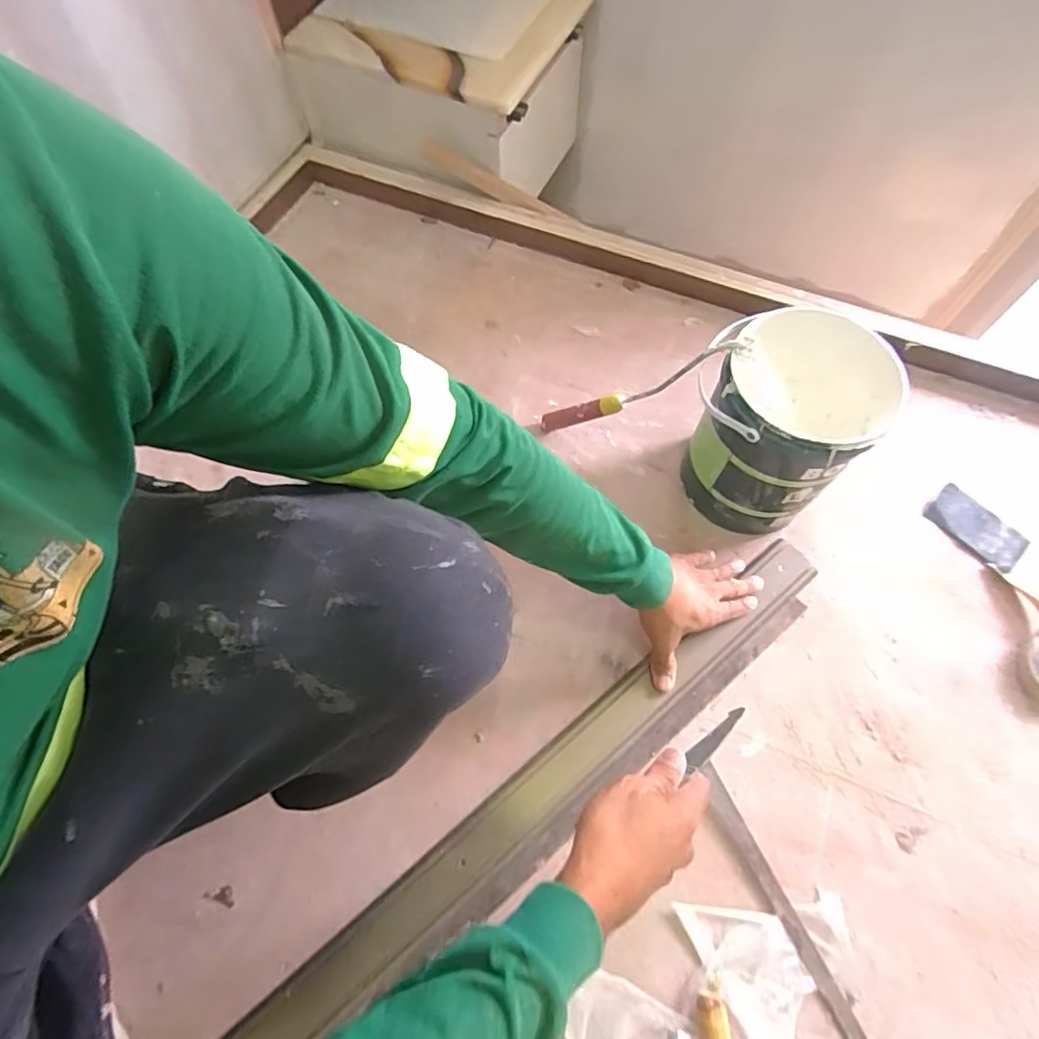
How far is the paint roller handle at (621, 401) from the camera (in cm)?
68.2
